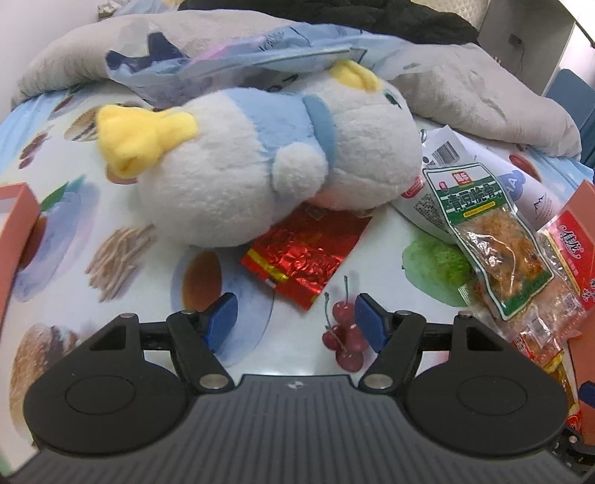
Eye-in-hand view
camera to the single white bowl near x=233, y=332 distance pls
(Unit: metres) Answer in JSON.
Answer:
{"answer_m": null}
Does the photo show a red foil packet? Answer in JSON.
Answer:
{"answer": true}
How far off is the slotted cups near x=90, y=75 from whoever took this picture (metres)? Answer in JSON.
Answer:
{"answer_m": null}
Compared with the plush toy near x=260, y=167, is pixel x=433, y=297 closer to the camera? Answer in JSON.
Answer:
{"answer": false}
